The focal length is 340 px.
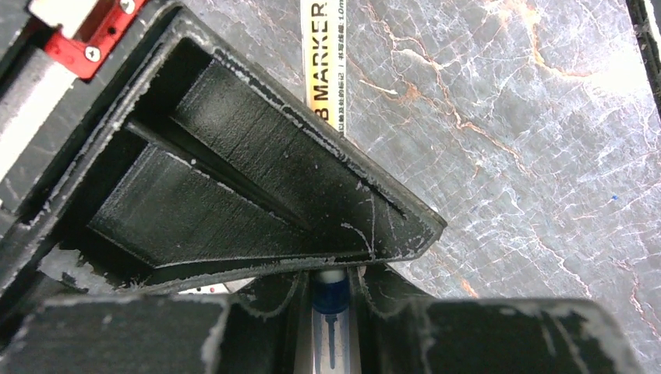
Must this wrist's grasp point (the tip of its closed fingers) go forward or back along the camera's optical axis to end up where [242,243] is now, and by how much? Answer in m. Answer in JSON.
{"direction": "back", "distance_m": 0.061}

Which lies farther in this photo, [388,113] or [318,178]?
[388,113]

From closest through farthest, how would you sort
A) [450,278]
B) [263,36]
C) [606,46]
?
[606,46]
[263,36]
[450,278]

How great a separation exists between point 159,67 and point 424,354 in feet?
0.209

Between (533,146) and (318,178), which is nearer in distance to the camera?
(318,178)

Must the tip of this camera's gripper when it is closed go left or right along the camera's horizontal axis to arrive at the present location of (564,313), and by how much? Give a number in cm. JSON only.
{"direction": "right", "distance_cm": 2.5}

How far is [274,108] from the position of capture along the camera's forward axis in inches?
3.07

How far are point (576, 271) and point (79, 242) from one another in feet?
1.071

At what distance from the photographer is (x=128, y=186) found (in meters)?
0.080

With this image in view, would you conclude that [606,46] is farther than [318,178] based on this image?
Yes

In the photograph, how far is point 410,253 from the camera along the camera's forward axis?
9.5 centimetres

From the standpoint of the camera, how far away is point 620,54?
0.205 meters

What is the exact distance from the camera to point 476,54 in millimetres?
239

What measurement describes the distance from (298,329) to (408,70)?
9.48 inches

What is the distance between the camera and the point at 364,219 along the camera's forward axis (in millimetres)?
91

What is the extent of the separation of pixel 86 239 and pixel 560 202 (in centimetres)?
29.1

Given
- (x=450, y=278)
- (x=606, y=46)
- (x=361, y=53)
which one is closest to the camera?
(x=606, y=46)

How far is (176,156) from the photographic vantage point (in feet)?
0.235

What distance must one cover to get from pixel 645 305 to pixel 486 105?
19.9 centimetres

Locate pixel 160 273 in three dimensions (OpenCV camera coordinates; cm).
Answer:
(-4.4, 2.2, 8.4)

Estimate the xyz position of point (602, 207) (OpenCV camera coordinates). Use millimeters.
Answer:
(196, 14, 244)

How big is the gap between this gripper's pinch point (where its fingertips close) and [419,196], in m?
0.178

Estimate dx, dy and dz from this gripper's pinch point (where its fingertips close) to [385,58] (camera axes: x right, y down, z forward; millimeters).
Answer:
(42, -122, 120)

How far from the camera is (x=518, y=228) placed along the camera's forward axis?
0.279m

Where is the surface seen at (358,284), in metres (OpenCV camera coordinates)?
(0.006, 0.024, 0.084)

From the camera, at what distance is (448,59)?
249 mm
